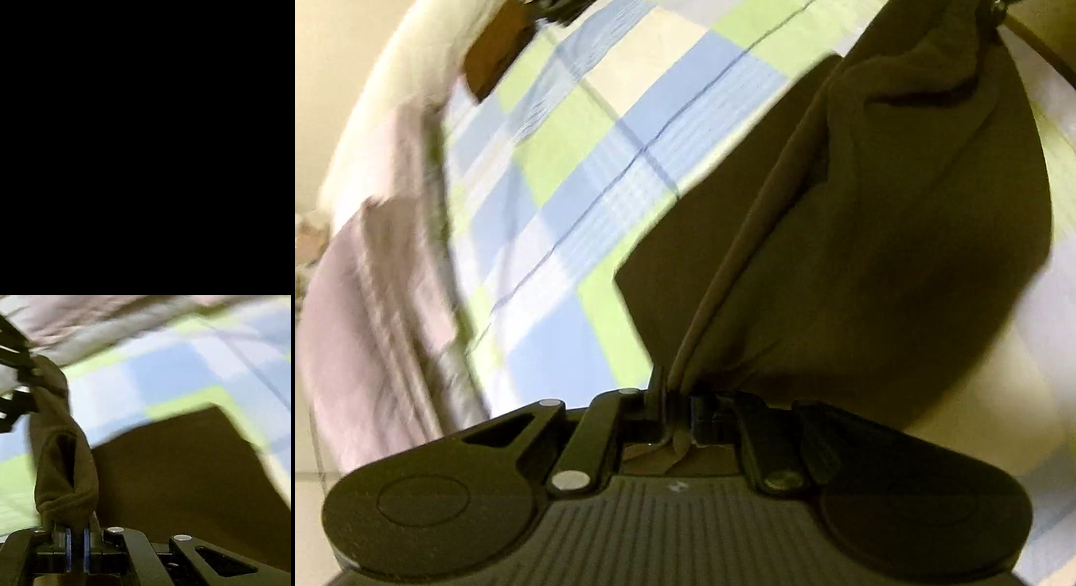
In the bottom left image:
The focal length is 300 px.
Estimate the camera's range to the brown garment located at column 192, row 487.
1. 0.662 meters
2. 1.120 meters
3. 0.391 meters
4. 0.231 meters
3

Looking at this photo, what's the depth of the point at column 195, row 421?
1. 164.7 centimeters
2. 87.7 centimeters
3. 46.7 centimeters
3

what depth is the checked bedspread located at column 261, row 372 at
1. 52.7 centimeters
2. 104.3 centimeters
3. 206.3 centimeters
1

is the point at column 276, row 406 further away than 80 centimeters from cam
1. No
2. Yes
1

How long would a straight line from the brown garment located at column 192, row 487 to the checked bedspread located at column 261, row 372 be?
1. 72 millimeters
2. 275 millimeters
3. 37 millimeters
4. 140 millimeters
2

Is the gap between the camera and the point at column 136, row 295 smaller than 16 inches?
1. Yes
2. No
2

